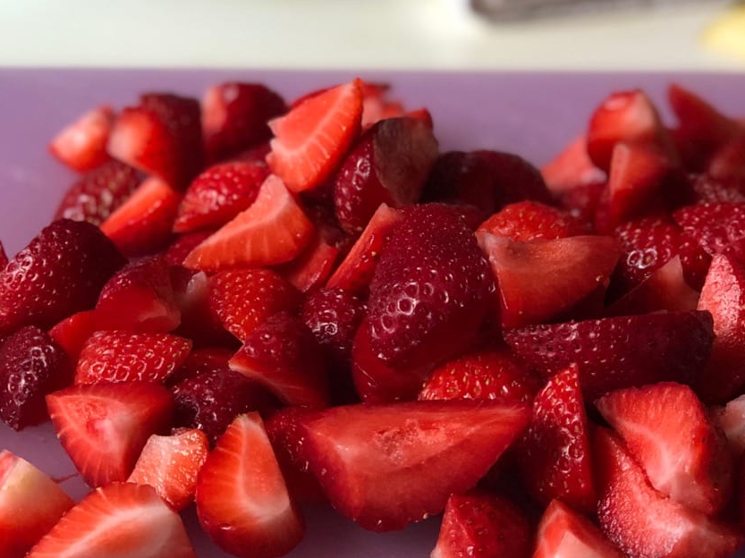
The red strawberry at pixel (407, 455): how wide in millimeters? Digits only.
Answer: 21
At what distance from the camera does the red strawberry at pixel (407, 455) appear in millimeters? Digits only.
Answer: 414
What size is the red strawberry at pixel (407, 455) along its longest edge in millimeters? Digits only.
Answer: 36
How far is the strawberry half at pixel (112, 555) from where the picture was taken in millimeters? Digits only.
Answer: 403
